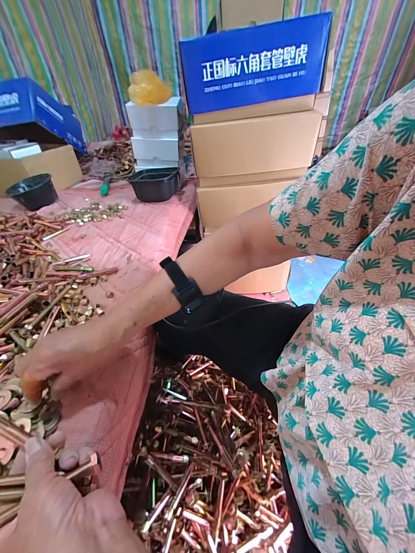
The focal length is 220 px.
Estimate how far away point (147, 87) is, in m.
0.731
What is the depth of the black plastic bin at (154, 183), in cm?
83.5
